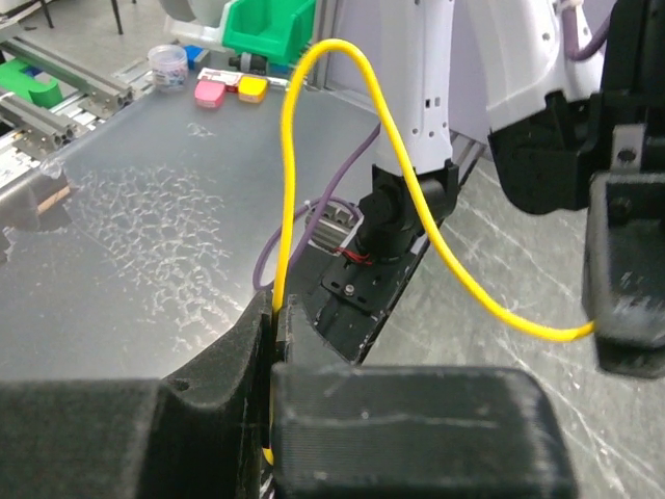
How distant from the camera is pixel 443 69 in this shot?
1.353ft

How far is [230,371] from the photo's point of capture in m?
0.079

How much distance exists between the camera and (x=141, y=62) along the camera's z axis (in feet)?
2.521

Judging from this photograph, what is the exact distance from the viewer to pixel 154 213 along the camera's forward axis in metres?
0.565

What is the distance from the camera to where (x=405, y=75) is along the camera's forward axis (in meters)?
0.405

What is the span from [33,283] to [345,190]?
406 mm

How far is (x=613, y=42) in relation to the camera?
0.811ft

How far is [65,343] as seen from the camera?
1.459ft

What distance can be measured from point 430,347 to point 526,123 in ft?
0.944

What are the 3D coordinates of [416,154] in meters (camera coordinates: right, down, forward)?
(0.079, -0.090, 0.435)

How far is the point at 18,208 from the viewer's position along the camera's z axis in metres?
0.540

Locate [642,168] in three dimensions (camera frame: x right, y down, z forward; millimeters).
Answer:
(119, -31, 182)

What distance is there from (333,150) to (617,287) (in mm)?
582

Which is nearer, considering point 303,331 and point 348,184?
point 303,331

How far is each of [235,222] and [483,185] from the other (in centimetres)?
37.9

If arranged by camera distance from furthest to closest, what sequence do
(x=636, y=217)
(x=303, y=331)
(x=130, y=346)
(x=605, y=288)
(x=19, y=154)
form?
1. (x=19, y=154)
2. (x=130, y=346)
3. (x=636, y=217)
4. (x=605, y=288)
5. (x=303, y=331)

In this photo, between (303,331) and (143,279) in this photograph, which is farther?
(143,279)
